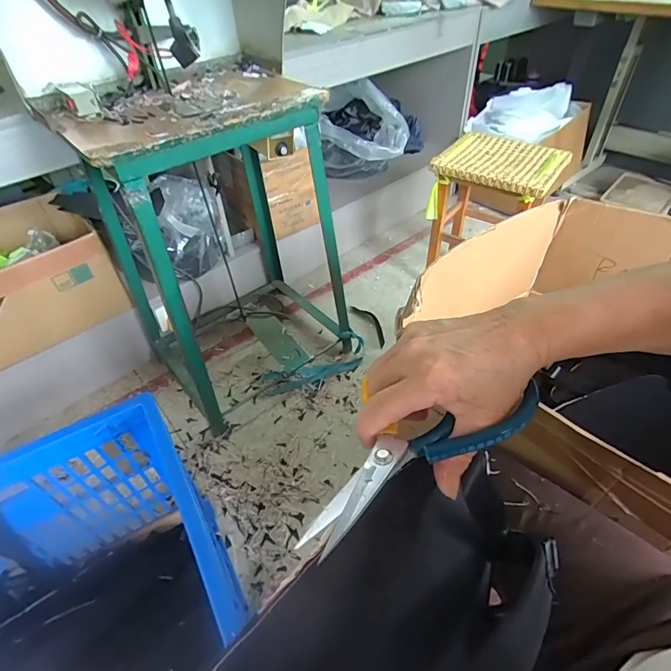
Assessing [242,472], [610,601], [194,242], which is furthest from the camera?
[194,242]

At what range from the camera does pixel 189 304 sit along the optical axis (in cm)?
140.6

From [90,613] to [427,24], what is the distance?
6.240 ft

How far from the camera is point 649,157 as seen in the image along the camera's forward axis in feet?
6.312

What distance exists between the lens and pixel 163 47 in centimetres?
84.0

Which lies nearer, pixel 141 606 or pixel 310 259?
pixel 141 606

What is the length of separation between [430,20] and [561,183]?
3.438 feet

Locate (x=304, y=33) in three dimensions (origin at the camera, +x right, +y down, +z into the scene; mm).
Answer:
(-100, -987, 1362)

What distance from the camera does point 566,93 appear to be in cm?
182.1

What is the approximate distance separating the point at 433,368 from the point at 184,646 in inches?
29.61

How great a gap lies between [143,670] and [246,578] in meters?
0.286

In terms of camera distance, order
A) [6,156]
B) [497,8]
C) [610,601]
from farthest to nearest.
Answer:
1. [497,8]
2. [6,156]
3. [610,601]

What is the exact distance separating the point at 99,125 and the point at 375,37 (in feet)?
3.266

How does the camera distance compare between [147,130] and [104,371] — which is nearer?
[147,130]

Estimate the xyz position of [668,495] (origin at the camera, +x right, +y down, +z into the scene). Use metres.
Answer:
(0.334, 0.160, 0.417)

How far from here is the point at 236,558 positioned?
961mm

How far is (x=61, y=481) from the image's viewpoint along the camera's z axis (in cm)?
73.9

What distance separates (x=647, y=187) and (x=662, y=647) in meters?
2.124

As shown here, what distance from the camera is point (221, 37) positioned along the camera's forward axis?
103.1cm

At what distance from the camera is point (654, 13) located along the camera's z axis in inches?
54.63

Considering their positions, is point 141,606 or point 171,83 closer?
point 141,606

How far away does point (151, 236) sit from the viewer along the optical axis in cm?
78.5

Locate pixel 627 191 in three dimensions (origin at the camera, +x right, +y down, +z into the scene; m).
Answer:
(1.343, -0.661, 1.916)
